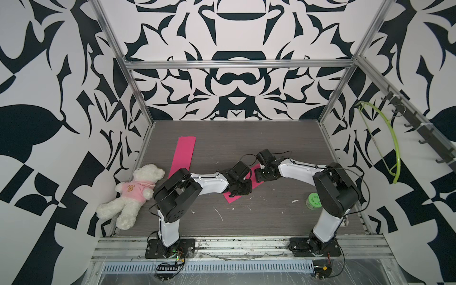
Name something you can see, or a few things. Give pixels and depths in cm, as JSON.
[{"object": "white teddy bear pink shirt", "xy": [134, 193], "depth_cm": 83.1}, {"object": "green hoop hanger", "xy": [359, 104], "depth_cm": 90.9}]
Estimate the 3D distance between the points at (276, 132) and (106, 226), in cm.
104.7
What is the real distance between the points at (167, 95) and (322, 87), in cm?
94.5
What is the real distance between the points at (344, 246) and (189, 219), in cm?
69.0
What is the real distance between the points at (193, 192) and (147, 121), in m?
0.916
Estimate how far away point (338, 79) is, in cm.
103.8
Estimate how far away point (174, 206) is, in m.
0.478
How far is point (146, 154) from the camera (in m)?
1.068
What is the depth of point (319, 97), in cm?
113.7
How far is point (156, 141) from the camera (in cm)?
117.6
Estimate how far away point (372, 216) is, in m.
0.849
